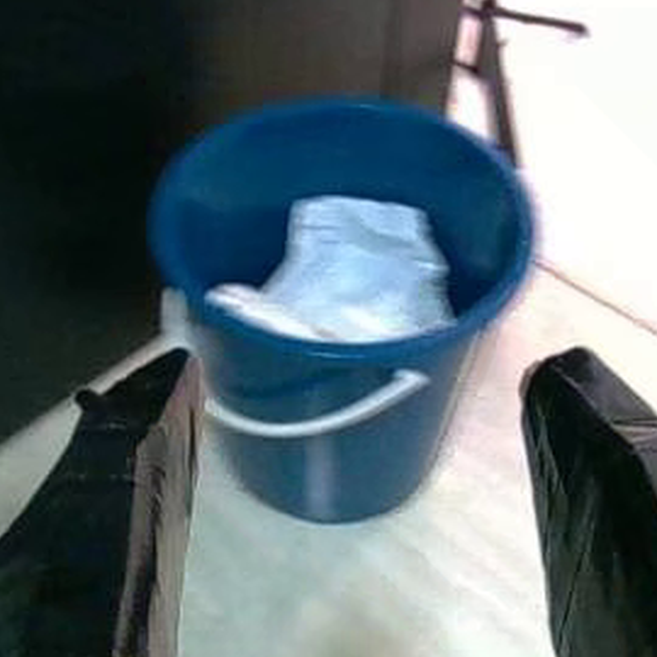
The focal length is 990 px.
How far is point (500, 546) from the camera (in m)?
0.851
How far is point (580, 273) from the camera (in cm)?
108.1
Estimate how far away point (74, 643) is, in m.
0.064
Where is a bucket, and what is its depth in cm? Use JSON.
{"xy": [329, 424], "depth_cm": 70.0}
